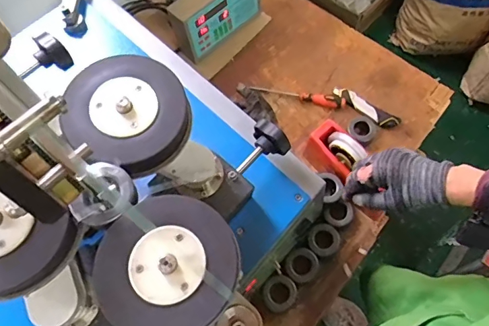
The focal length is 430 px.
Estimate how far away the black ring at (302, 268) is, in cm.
79.2
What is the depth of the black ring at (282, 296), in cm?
75.5
